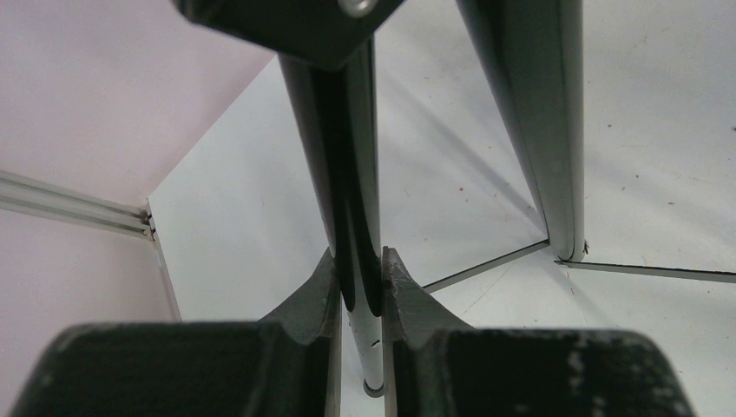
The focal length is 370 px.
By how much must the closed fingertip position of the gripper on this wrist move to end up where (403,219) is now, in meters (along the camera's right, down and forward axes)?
(0.030, -0.010, 0.184)

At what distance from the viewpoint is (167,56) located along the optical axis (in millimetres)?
439

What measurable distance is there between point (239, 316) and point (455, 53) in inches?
13.60

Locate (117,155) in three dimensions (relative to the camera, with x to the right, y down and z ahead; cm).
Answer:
(-33.7, -7.2, 49.3)

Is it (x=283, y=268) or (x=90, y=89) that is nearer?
(x=283, y=268)

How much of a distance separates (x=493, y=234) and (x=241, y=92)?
396mm

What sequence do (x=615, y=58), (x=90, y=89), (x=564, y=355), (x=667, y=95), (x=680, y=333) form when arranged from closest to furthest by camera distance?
(x=564, y=355) → (x=680, y=333) → (x=667, y=95) → (x=615, y=58) → (x=90, y=89)

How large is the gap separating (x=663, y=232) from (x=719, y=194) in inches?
1.50

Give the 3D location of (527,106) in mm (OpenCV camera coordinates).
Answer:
(41, -27, 97)

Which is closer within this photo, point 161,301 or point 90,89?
point 90,89

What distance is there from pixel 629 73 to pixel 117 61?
504 mm

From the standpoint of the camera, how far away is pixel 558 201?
0.152 m

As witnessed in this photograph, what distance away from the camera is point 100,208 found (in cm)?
52.3

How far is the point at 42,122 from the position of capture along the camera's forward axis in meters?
0.423

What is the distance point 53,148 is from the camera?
0.449m

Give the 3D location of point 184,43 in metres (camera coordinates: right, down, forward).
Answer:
(-0.221, -0.196, 0.440)

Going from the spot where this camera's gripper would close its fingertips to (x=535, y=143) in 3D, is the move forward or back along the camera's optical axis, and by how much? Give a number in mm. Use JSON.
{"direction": "back", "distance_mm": 36}

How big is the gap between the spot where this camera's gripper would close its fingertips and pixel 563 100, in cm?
8.8

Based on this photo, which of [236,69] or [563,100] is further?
[236,69]

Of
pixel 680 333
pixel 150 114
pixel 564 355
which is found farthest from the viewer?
pixel 150 114

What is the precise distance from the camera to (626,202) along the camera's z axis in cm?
25.4

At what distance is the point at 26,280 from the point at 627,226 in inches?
22.42

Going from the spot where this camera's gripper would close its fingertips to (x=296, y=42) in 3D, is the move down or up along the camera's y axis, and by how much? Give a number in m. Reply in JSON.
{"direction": "up", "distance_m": 0.041}

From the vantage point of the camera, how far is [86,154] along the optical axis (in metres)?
0.472

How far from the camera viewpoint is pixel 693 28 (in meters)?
0.264

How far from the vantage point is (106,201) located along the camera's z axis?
531 mm

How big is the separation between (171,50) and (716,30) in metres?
0.512
